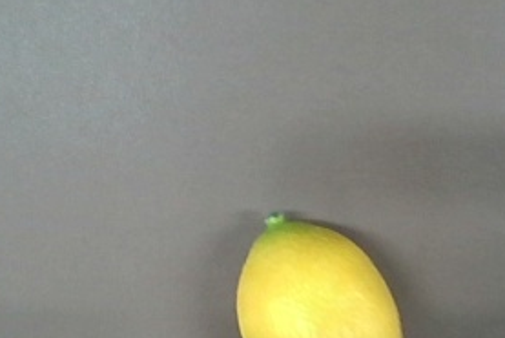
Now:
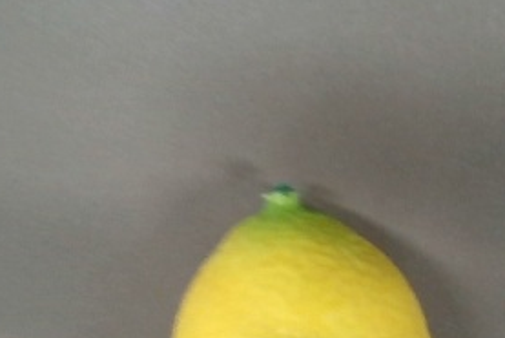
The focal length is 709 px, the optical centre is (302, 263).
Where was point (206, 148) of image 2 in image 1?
[207, 204]
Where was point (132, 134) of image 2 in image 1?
[165, 208]
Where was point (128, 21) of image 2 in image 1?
[148, 148]
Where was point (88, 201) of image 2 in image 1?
[150, 253]
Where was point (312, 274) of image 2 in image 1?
[279, 244]
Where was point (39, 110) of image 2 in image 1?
[111, 210]
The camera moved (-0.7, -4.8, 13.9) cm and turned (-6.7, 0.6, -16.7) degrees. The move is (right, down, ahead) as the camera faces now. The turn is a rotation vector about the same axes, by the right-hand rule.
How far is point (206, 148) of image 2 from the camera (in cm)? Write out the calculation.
Match in image 1: (207, 204)
Lens distortion: small
Without the rotation = (207, 204) rotated by (6.7, -0.6, 16.7) degrees = (231, 94)
Shift in y = 94 − 148 = -54 px
Pixels from centre = 94 − 263 = -169 px
Depth = (focal length × move down − pixels from centre × move ahead) / shift = (709 × (-4.8) − (-169) × 13.9) / (-54) = (-3403.2 − (-2349.1)) / (-54) = -1054.1 / (-54) = 19.5 cm
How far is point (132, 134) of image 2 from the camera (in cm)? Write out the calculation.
Match in image 1: (165, 208)
Lens distortion: small
Without the rotation = (165, 208) rotated by (6.7, -0.6, 16.7) degrees = (189, 85)
Shift in x = 189 − 132 = 57 px
Pixels from centre = 189 − 302 = -113 px
Depth = (focal length × move right − pixels from centre × move ahead) / shift = (709 × (-0.7) − (-113) × 13.9) / 57 = (-496.3 − (-1570.7)) / 57 = 1074.4 / 57 = 18.8 cm
